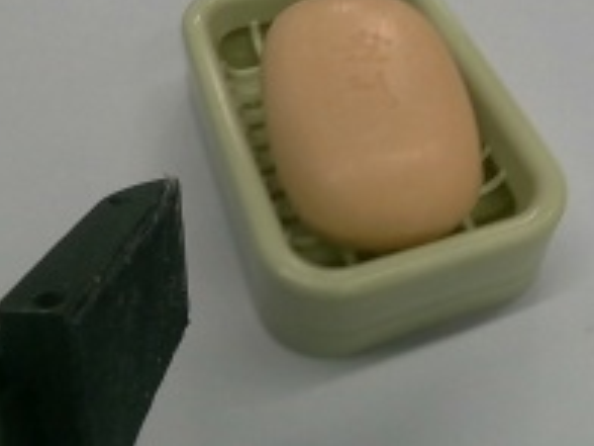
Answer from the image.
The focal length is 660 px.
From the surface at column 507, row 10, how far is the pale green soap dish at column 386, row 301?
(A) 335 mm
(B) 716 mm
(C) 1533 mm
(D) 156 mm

D

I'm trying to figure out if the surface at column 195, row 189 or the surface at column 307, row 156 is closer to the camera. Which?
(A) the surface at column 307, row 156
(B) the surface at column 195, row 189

A

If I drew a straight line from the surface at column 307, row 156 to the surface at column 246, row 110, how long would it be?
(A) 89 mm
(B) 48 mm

B

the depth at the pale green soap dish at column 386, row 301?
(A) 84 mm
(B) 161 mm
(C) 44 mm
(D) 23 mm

B

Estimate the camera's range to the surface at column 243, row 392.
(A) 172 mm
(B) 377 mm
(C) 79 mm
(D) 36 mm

A

